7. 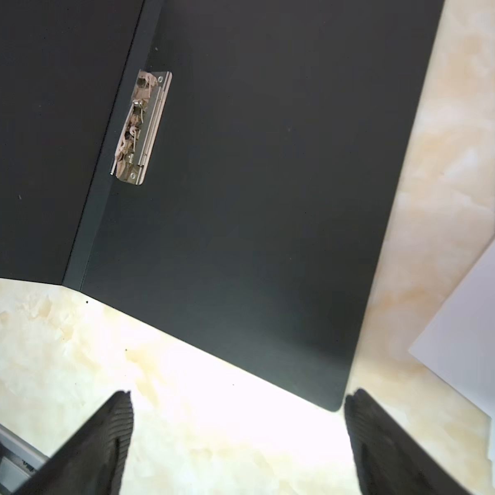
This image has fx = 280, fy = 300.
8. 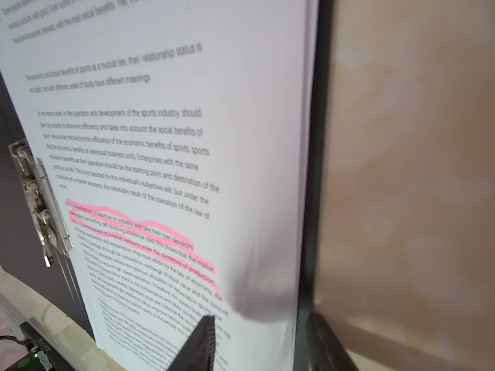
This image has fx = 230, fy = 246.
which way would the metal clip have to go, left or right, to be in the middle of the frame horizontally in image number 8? Right
